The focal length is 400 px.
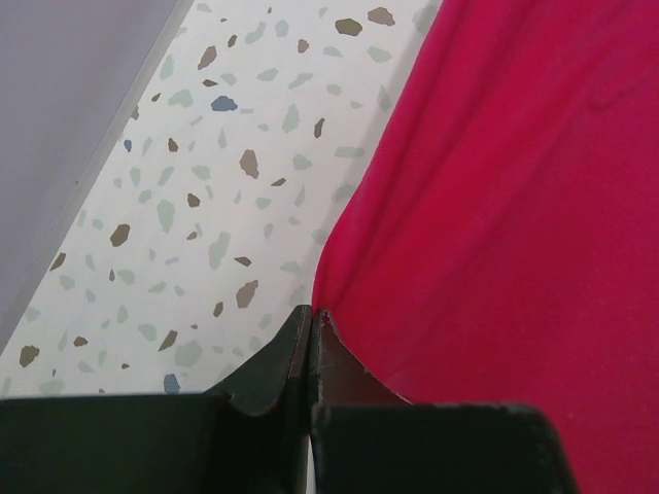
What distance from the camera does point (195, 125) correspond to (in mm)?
294

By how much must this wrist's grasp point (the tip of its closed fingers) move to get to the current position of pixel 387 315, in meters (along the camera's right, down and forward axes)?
(0.032, 0.005, 0.034)

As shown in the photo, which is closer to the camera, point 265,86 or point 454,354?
point 454,354

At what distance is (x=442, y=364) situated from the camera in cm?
18.3

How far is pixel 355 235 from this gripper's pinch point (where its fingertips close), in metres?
0.044

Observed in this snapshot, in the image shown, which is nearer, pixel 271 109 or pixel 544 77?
pixel 544 77

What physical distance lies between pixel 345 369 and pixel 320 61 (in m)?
0.244

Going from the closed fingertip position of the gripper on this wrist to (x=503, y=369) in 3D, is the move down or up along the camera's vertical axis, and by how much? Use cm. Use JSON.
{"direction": "down", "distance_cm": 3.0}

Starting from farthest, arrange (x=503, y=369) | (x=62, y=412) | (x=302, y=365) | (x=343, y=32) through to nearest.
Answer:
(x=343, y=32), (x=503, y=369), (x=302, y=365), (x=62, y=412)

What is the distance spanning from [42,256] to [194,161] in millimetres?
152

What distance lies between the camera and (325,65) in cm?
27.4

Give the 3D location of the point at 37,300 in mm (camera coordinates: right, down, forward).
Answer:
(-231, 39, 307)

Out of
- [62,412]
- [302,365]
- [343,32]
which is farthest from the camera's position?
[343,32]

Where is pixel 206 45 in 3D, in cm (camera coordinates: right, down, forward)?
(-9.9, -15.6, 30.4)

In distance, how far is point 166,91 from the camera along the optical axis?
0.307 meters

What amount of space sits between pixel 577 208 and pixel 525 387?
0.088 meters

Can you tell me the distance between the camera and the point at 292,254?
258 mm

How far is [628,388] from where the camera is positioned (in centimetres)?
17.4

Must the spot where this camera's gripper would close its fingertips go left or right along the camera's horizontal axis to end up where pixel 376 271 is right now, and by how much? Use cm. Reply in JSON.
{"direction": "right", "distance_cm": 2.6}

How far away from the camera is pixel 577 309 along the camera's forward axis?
0.182 m

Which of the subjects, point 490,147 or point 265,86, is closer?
point 490,147

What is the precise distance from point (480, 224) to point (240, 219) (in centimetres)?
15.7

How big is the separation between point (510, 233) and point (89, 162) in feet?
1.041

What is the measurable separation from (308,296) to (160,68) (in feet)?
0.718

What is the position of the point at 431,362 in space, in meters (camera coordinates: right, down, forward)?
(0.044, 0.052, 0.184)

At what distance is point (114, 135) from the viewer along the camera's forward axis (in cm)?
31.5

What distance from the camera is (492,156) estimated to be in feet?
0.628
